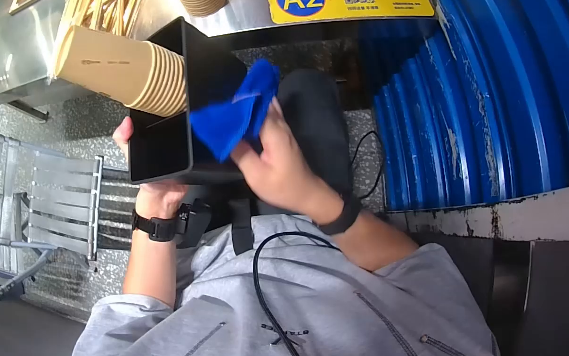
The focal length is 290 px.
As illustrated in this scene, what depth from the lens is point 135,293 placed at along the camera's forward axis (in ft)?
1.193

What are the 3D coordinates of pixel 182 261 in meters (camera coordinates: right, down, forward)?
(-0.166, 0.148, 0.460)

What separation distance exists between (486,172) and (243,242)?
40.9 cm

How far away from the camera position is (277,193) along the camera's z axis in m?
0.299

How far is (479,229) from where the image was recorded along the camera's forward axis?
1.288 feet

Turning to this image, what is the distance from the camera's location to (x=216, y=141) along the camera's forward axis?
25.2 centimetres

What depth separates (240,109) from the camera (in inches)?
9.74

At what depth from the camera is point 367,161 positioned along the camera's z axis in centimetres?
108.9

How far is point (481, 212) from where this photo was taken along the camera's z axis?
385 mm

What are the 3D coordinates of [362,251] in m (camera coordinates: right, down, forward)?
(0.105, 0.097, 0.363)

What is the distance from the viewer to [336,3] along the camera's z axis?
1.355 feet

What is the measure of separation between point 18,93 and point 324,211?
0.931 metres

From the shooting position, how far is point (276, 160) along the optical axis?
285mm

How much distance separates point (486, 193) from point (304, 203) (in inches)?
12.37

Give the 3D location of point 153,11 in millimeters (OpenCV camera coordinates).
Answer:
(-400, -527, 739)
